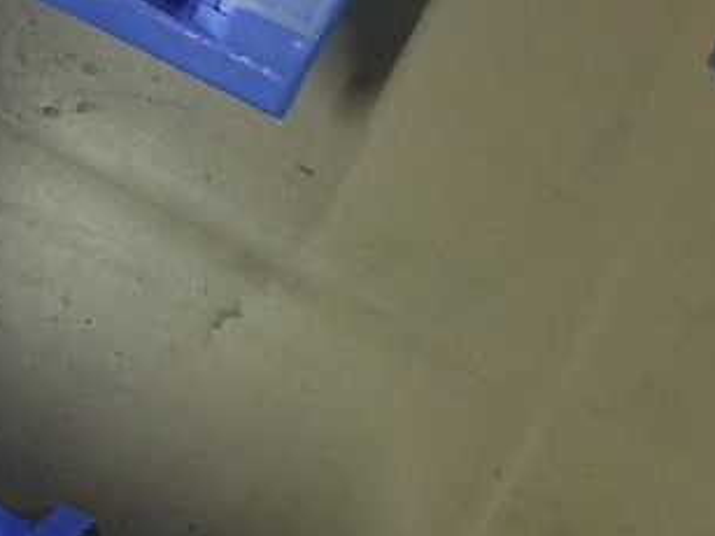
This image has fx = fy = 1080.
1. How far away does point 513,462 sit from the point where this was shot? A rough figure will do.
It's about 41 cm away.
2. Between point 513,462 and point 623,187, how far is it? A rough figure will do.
I'd say 11 cm.
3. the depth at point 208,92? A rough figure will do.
40 cm from the camera.
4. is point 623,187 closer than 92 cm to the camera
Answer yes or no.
yes
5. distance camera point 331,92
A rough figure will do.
I'd say 40 cm.
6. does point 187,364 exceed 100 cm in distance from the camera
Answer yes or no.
no
